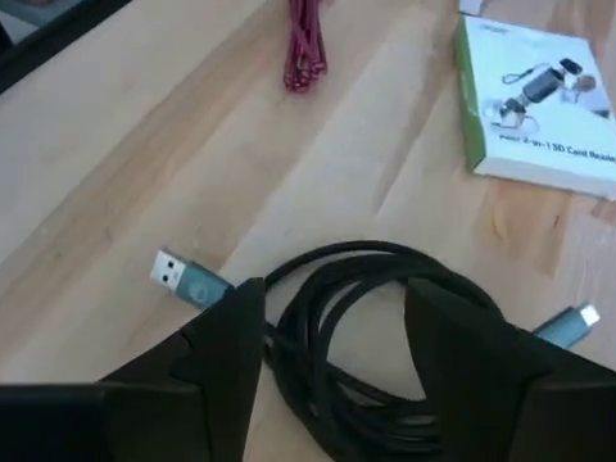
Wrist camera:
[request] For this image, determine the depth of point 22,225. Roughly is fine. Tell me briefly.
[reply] Point 22,225 lies at roughly 0.17 m from the camera.
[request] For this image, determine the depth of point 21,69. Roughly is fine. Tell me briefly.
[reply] Point 21,69 lies at roughly 0.20 m from the camera.
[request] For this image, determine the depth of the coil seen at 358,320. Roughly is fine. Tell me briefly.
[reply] The coil seen at 358,320 lies at roughly 0.17 m from the camera.
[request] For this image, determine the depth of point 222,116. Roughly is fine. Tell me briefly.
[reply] Point 222,116 lies at roughly 0.21 m from the camera.
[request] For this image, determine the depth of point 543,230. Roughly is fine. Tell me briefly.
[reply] Point 543,230 lies at roughly 0.21 m from the camera.
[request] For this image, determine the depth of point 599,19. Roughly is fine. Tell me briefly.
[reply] Point 599,19 lies at roughly 0.31 m from the camera.
